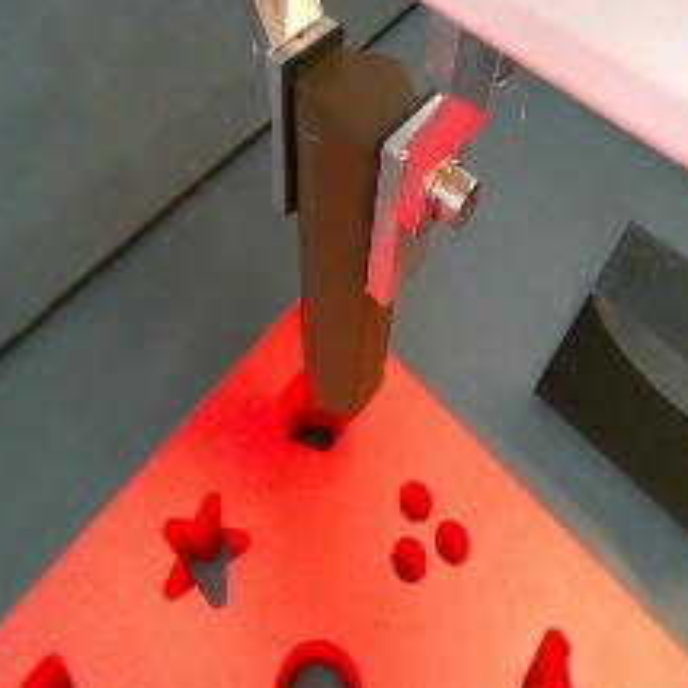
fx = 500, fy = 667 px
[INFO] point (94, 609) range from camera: 19.8 centimeters
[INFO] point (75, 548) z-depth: 20.7 centimeters
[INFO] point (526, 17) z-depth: 7.0 centimeters
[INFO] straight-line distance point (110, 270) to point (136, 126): 7.6 centimeters
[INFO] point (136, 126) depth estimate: 32.9 centimeters
